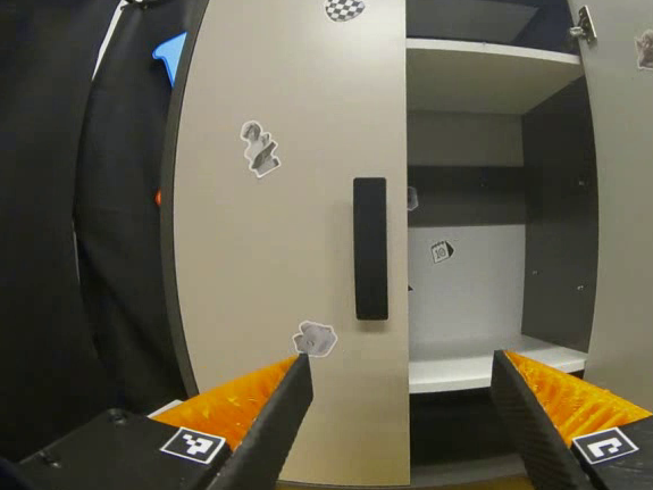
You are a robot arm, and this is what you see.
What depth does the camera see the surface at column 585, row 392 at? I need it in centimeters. Somewhere near 9.0 centimeters.
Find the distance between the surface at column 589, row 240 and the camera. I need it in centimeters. Roughly 36.6 centimeters.
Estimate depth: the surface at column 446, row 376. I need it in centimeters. It's 41.0 centimeters away.
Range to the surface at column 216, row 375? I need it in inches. It's 14.7 inches away.
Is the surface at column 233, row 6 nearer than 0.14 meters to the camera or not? No
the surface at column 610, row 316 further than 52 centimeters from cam No
